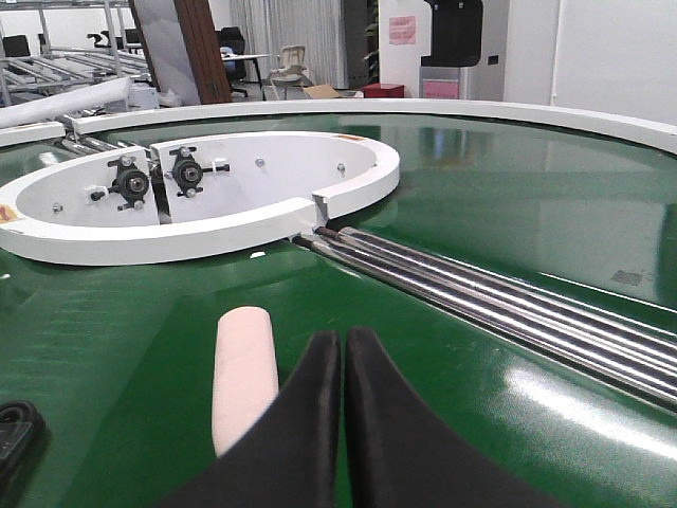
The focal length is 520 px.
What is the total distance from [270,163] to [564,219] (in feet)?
2.103

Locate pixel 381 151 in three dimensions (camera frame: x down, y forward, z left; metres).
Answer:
(-0.147, 0.914, -0.074)

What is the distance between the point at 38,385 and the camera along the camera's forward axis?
41.2 centimetres

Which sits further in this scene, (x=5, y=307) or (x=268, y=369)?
(x=5, y=307)

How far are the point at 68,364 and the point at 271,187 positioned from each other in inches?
28.84

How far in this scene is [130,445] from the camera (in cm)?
34.8

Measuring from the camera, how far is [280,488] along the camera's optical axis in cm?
6.0

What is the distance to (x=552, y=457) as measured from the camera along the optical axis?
1.039ft

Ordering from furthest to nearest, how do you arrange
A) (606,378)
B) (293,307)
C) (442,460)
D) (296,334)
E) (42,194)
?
1. (42,194)
2. (293,307)
3. (296,334)
4. (606,378)
5. (442,460)

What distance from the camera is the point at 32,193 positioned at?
2.702 feet

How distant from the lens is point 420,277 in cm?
54.9

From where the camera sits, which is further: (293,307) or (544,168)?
(544,168)

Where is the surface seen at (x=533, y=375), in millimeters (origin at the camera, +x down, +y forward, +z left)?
(103, 389, -144)

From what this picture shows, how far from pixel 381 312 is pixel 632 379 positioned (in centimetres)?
20.3

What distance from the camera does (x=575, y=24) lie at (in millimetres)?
2965

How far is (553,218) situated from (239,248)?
1.333ft

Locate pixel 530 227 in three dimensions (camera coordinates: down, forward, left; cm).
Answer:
(-1.1, 66.6, -24.3)

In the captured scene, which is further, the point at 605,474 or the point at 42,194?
the point at 42,194

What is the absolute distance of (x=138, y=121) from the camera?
151.1cm

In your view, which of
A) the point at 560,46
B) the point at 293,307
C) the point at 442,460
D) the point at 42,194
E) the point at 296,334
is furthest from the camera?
the point at 560,46

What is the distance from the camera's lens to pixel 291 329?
467 mm

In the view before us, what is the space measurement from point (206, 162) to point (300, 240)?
525 millimetres

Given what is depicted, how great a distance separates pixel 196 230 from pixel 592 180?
61.1 centimetres
